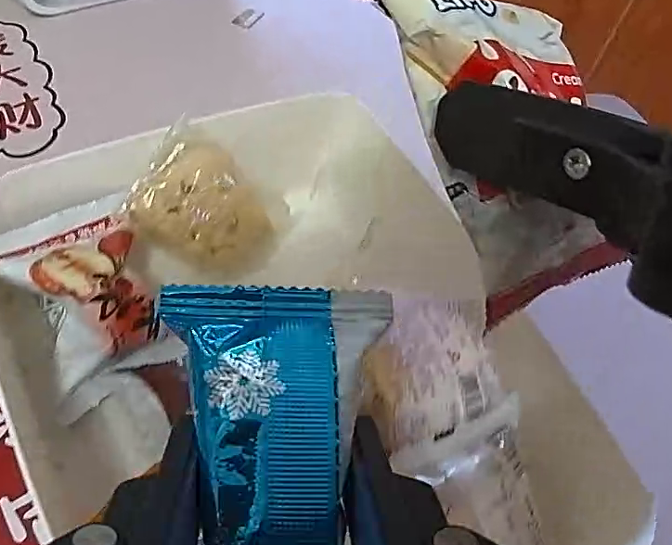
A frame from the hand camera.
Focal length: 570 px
Prompt: Compare pixel 510,24 with pixel 9,155: which one is closer to the camera?
Response: pixel 510,24

Prompt: How far does pixel 189,239 lie from the point of view of this shot in millimeters? Number only.
Response: 306

Prompt: Less than 500 millimeters between the lens and pixel 64,196?
Response: Yes.

Prompt: Pixel 372,251: less than 280 millimeters from camera?
Response: No.

Prompt: What distance separates pixel 372,473 from the camera in millimeters? Number only.
Response: 96

Prompt: How far does the camera sit from pixel 593,490 in millimeters? Number only.
Response: 263

Prompt: How much distance lies between pixel 510,24 and pixel 372,251, point to point in millimeters? Number only.
Response: 259

